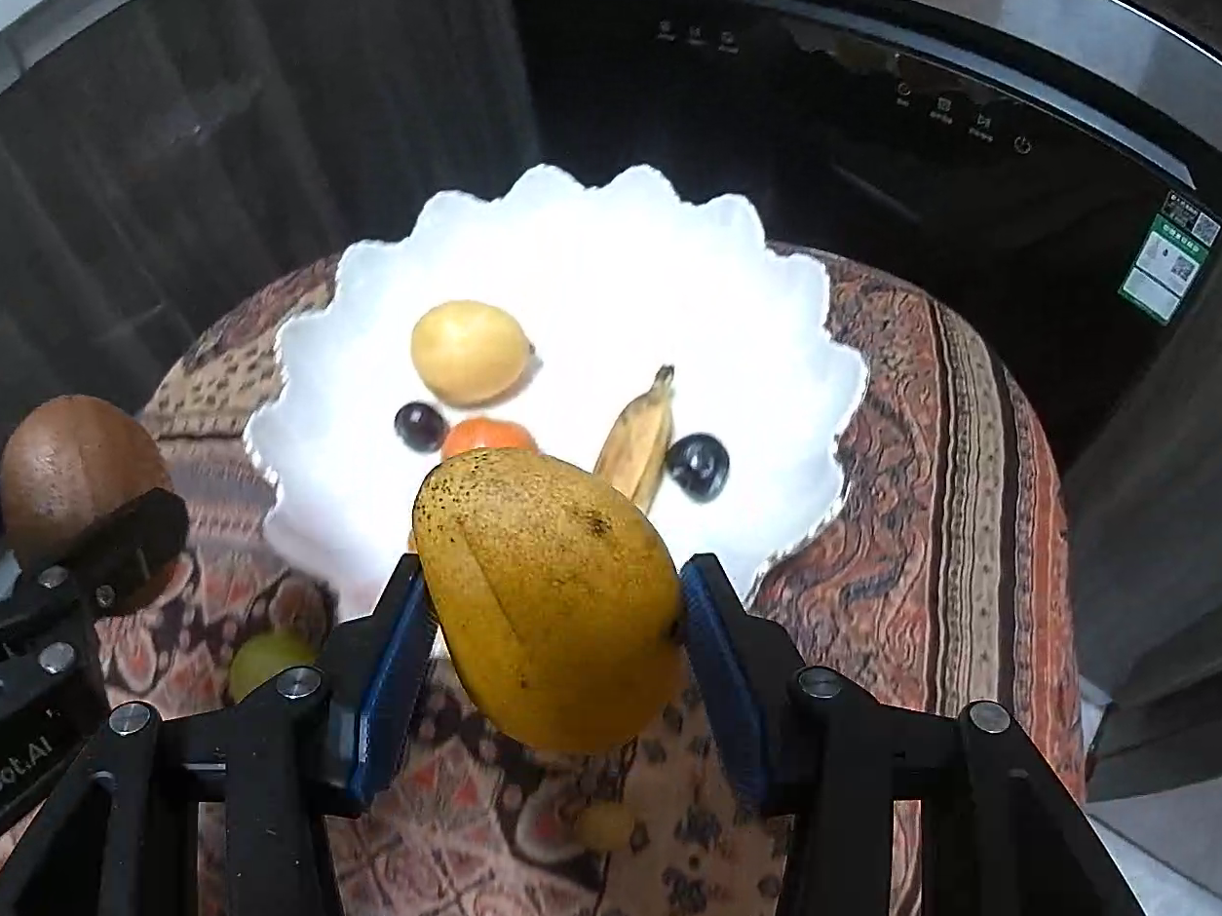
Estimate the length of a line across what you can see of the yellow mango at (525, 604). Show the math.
True span ~ 4.4 cm
Opposite edges: (443, 635), (668, 552)
Apparent span = sqrt((668 - 443)**2 + (635 - 552)**2) = 240 px
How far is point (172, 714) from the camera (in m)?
0.238
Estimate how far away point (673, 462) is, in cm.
26.4
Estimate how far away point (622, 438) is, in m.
0.267
